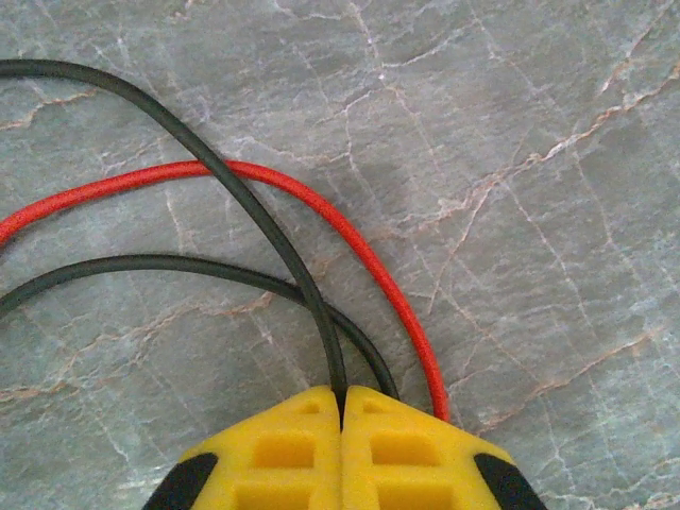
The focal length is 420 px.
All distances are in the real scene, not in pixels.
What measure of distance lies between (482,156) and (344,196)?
31mm

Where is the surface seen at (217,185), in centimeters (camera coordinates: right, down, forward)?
(-2.7, -1.4, 8.9)

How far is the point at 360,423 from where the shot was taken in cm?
7.4

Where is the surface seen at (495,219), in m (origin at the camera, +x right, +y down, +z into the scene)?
(0.033, -0.007, 0.091)

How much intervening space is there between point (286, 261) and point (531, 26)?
0.07m

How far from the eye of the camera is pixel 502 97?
89 mm

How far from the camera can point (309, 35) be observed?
8.7cm

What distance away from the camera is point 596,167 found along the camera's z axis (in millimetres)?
91

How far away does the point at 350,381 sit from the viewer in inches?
3.71

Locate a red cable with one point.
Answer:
(332, 214)

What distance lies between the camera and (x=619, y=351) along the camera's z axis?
0.312ft

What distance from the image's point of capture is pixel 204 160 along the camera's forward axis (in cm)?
8.7

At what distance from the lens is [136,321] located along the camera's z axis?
9.2 cm

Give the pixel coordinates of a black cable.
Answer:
(266, 228)

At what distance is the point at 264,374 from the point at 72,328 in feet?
0.14

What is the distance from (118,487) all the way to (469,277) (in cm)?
9.4
